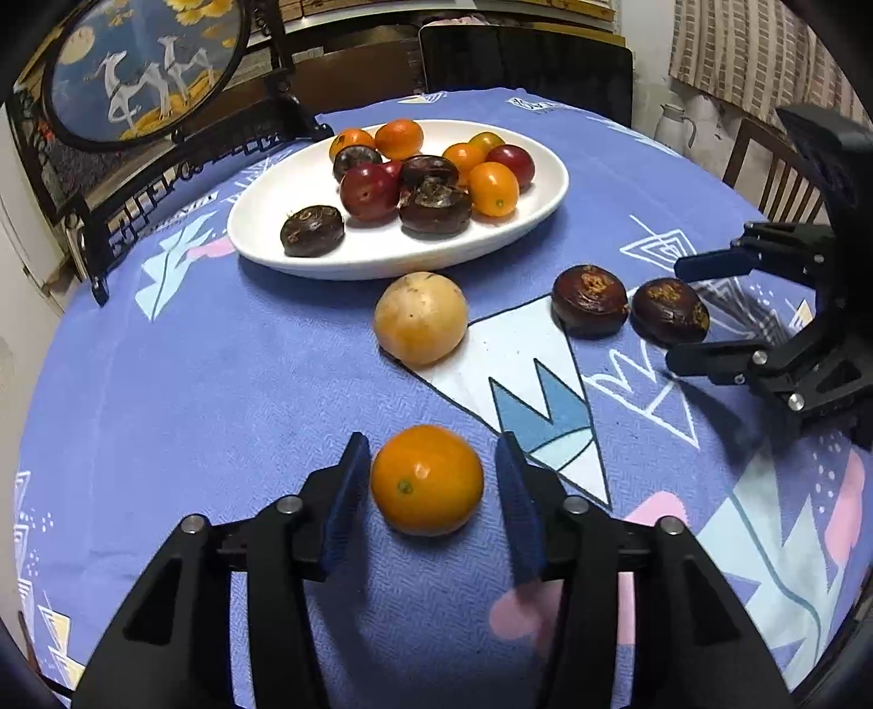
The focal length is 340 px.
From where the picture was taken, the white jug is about 31.1 inches away.
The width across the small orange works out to 1.4 inches.
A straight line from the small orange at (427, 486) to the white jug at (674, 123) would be 59.2 inches long.
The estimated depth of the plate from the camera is 5.6 inches.
